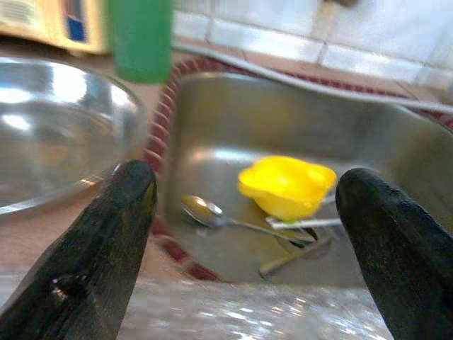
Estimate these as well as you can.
I'd like to know the distance between the spoon seen at [202, 210] and the yellow bowl seen at [288, 187].
A. 13.1 centimeters
B. 6.0 centimeters
A.

Please report the distance between the lens and the yellow bowl.
A. 20.1 centimeters
B. 28.6 centimeters
C. 40.8 centimeters
D. 14.1 centimeters
C.

What does the yellow bowl measure across?
A. 5.6 centimeters
B. 11.6 centimeters
B.

Estimate the distance between the camera and the spoon seen at [202, 210].
A. 36.1 centimeters
B. 164.0 centimeters
C. 349.4 centimeters
D. 76.9 centimeters
A.

